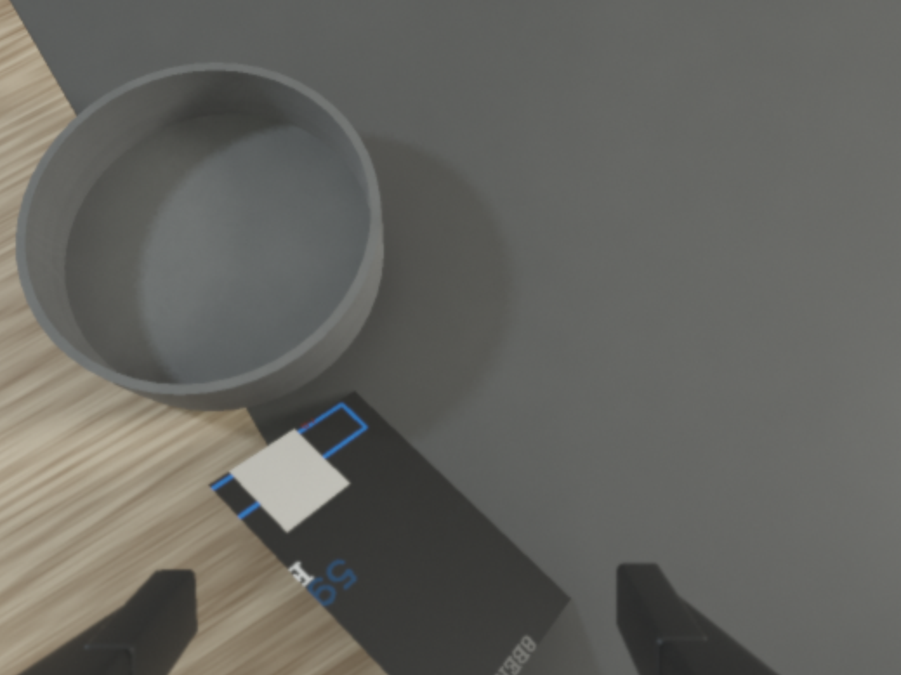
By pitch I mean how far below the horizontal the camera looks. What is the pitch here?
73 deg.
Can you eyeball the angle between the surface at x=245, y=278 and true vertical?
90 deg.
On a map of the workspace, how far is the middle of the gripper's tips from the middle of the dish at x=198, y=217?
12 cm.
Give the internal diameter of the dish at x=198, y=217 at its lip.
10 cm.
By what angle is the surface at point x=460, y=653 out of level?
38 deg.
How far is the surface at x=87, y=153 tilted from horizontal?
87 deg.
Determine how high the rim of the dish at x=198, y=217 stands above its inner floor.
2 cm.
